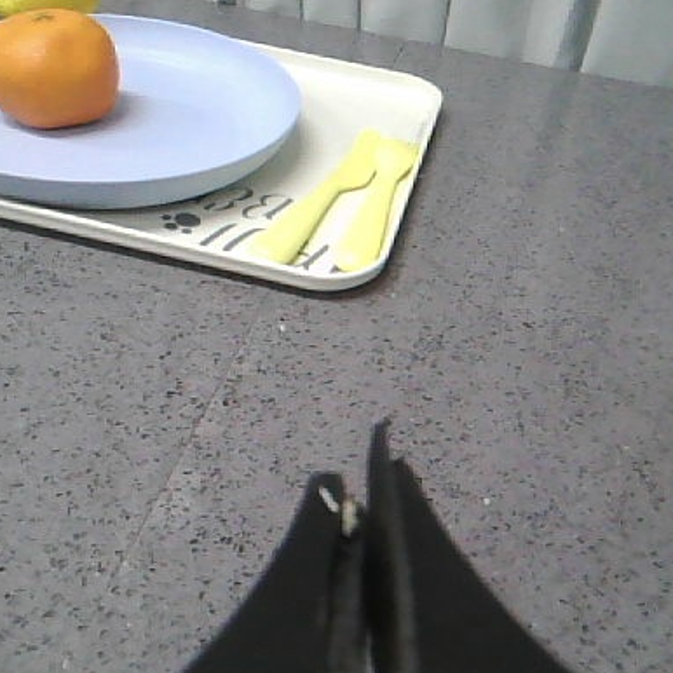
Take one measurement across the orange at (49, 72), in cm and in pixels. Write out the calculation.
True size ≈ 6.3 cm
Opposite edges: (49, 9), (49, 128)
Size in pixels = 128 - 9 = 119 px
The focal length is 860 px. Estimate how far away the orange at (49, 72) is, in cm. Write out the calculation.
Depth = focal length · true size / size in pixels = 860 · 6.3 / 119 = 45.5 cm
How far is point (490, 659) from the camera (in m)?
0.071
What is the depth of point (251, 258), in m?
0.398
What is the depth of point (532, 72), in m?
0.673
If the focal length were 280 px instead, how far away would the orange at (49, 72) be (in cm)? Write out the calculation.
Depth = focal length · true size / size in pixels = 280 · 6.3 / 119 = 14.8 cm
